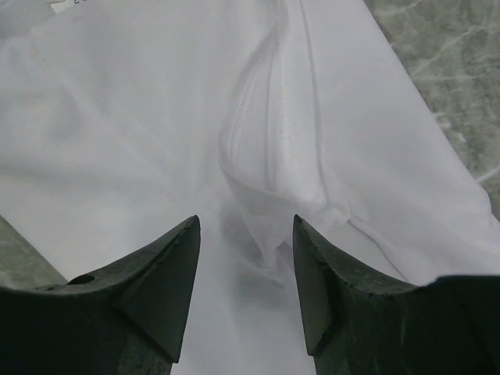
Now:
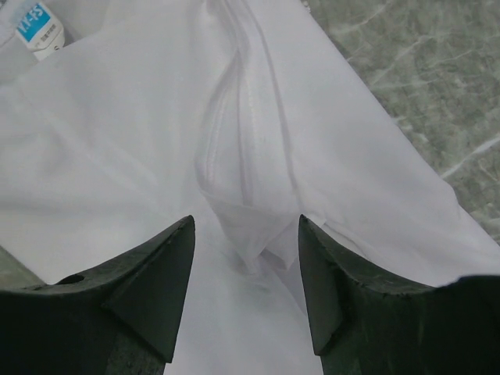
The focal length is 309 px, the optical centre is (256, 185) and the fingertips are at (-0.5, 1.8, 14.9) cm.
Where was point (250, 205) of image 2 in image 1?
[272, 192]
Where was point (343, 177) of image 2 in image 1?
[372, 172]
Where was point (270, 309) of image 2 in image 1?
[283, 307]
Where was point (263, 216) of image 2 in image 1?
[286, 204]
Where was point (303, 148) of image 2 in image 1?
[334, 136]
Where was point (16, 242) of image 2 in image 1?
[17, 212]
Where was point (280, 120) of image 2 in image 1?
[314, 104]
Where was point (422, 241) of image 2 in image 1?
[447, 247]
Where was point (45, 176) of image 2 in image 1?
[54, 141]
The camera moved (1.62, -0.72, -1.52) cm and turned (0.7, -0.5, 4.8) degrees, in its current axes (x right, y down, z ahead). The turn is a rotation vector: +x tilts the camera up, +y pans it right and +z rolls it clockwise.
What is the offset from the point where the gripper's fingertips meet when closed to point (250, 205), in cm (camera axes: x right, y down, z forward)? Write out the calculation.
Same point in image 1: (272, 192)
Lens distortion: small
Without the rotation = (272, 192) rotated by (-0.7, 0.5, -4.8) degrees = (275, 194)
Disparity in x = 275 − 250 = 25 px
Pixels from centre = 275 − 256 = 19 px
Depth = (focal length × move right − pixels from centre × move ahead) ÷ disparity = (309 × 1.62 − 19 × (-1.52)) ÷ 25 = (500.58 − (-28.88)) ÷ 25 = 529.46 ÷ 25 = 21.2 cm
Right of the camera = (x − centre x) × depth ÷ focal length = (250 − 256) × 21.2 ÷ 309 = -0.4 cm
Down from the camera = (y − centre y) × depth ÷ focal length = (205 − 185) × 21.2 ÷ 309 = 1.4 cm
From the fingertips = (right, down, depth) − fingertips = (-0.4, 1.4, 21.2) − (-0.5, 1.8, 14.9) = (0.1, -0.4, 6.3) cm
If I closed now, would that point be between the fingertips? no
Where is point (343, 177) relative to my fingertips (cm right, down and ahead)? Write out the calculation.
Same point in image 1: (372, 172)
Lens distortion: small
Without the rotation = (372, 172) rotated by (-0.7, 0.5, -4.8) degrees = (374, 166)
Disparity in x = 374 − 343 = 31 px
Pixels from centre = 374 − 256 = 118 px
Depth = (focal length × move right − pixels from centre × move ahead) ÷ disparity = (309 × 1.62 − 118 × (-1.52)) ÷ 31 = (500.58 − (-179.36)) ÷ 31 = 679.94 ÷ 31 = 21.9 cm
Right of the camera = (x − centre x) × depth ÷ focal length = (343 − 256) × 21.9 ÷ 309 = 6.2 cm
Down from the camera = (y − centre y) × depth ÷ focal length = (177 − 185) × 21.9 ÷ 309 = -0.6 cm
From the fingertips = (right, down, depth) − fingertips = (6.2, -0.6, 21.9) − (-0.5, 1.8, 14.9) = (6.7, -2.4, 7.0) cm
If I closed now, would that point be between the fingertips? no
